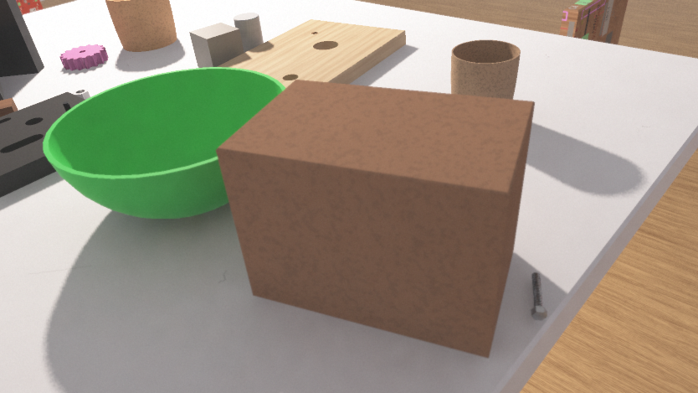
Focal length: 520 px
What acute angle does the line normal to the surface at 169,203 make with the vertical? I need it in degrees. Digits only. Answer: 64
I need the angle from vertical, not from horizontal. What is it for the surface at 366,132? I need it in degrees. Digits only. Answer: 90
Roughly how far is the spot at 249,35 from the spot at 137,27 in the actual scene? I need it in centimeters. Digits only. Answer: 14.2
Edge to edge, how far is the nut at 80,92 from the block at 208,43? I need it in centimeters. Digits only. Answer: 11.0
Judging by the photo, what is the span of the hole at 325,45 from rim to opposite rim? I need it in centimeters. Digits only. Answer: 2.6
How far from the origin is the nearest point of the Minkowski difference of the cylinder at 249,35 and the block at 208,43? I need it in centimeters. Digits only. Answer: 0.9
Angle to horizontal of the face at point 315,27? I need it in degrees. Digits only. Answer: 0
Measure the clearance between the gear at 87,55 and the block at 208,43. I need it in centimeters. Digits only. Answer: 12.0
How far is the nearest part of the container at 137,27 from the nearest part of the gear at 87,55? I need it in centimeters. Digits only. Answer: 2.1
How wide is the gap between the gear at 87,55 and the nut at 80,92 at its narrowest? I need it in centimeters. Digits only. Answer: 7.8
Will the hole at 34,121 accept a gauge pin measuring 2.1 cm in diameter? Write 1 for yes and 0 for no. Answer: 0
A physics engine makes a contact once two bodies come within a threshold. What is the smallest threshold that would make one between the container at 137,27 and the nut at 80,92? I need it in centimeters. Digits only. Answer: 11.7
